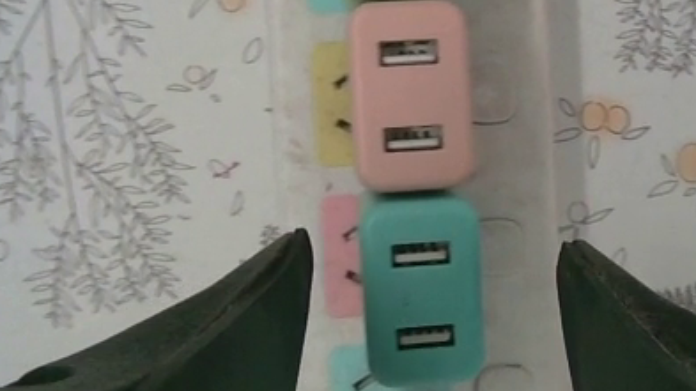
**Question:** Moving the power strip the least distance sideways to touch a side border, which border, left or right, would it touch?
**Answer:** right

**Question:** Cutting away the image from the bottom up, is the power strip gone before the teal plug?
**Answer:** no

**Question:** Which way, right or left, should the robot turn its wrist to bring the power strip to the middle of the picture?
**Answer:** right

